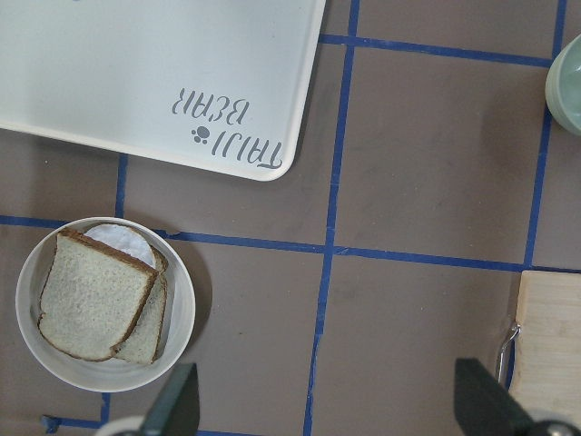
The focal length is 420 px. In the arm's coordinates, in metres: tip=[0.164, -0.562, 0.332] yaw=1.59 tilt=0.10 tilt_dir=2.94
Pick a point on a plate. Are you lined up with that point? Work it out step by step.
Plate: pixel (113, 374)
Spot straight below the gripper: (297, 262)
Gap right in the image ≈ -0.217 m
Gap up in the image ≈ -0.127 m
Image right, in the arm's axes = (cos(yaw), sin(yaw)) = (cos(1.59), sin(1.59)) = (-0.019, 1.000)
Image up, in the arm's axes = (-sin(yaw), cos(yaw)) = (-1.000, -0.019)
Move = gap right × image right + gap up × image up = -0.217 × (-0.019, 1.000) + (-0.127) × (-1.000, -0.019) = (0.131, -0.215) m
New position = tip + move = (0.164, -0.562) + (0.131, -0.215) = (0.295, -0.777) m
Length of the move = √(0.131² + (-0.215)²) = 0.252 m
Lined up (within 0.02 m)? 0.252 ≥ 0.02, so no
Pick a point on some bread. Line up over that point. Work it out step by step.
Bread: pixel (97, 286)
Spot straight below the gripper: (297, 262)
Gap right in the image ≈ -0.214 m
Gap up in the image ≈ -0.016 m
Image right, in the arm's axes = (cos(yaw), sin(yaw)) = (cos(1.59), sin(1.59)) = (-0.019, 1.000)
Image up, in the arm's axes = (-sin(yaw), cos(yaw)) = (-1.000, -0.019)
Move = gap right × image right + gap up × image up = -0.214 × (-0.019, 1.000) + (-0.016) × (-1.000, -0.019) = (0.020, -0.214) m
New position = tip + move = (0.164, -0.562) + (0.020, -0.214) = (0.184, -0.776) m
Length of the move = √(0.020² + (-0.214)²) = 0.215 m
Lined up before moving (within 0.02 m)? 0.215 ≥ 0.02, so no
